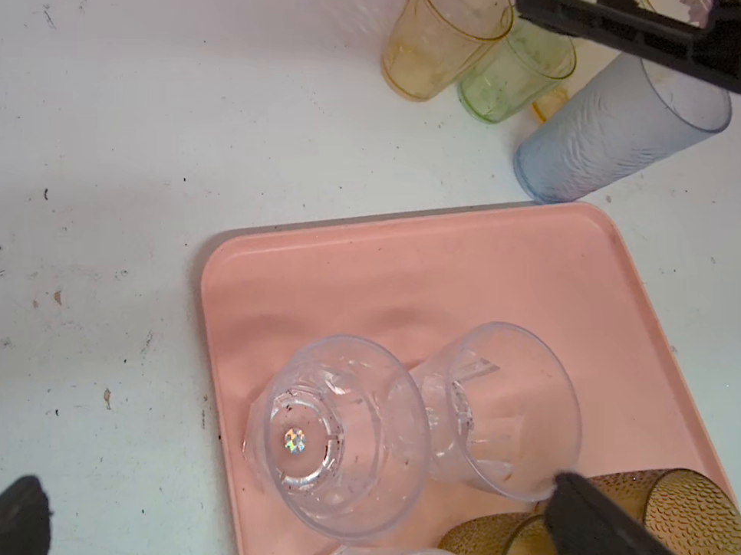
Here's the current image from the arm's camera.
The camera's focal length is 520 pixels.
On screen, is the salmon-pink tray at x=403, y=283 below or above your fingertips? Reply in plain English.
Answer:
In the image, the salmon-pink tray at x=403, y=283 is above the fingertips.
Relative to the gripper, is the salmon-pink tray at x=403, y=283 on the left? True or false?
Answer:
false
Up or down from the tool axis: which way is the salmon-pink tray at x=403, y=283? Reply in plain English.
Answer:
In the gripper's frame, pointing straight at the salmon-pink tray at x=403, y=283 requires the gripper to move down.
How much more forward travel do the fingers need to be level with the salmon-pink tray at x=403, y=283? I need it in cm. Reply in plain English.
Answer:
The axial distance from the jaws to the salmon-pink tray at x=403, y=283 is 25.8 centimeters.
